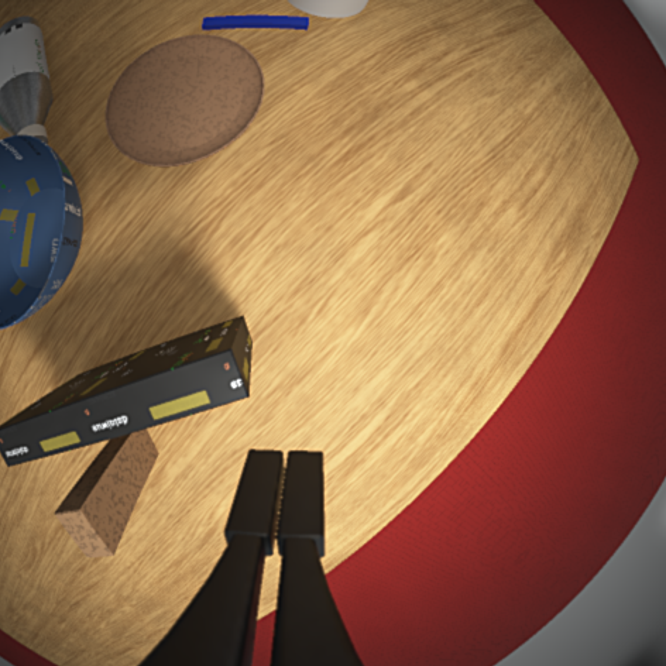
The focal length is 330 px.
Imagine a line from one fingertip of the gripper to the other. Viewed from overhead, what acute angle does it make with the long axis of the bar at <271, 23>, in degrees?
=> 1 degree
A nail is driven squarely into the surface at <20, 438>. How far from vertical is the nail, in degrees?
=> 0 degrees
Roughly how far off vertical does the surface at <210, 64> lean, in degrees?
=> 89 degrees
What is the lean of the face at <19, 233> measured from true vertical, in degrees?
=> 89 degrees
